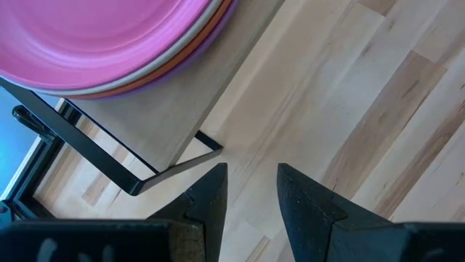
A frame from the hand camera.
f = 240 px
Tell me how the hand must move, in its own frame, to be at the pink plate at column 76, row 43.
Shift 0.104 m left, 0.058 m up and 0.051 m forward.
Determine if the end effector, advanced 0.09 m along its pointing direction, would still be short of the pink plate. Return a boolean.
false
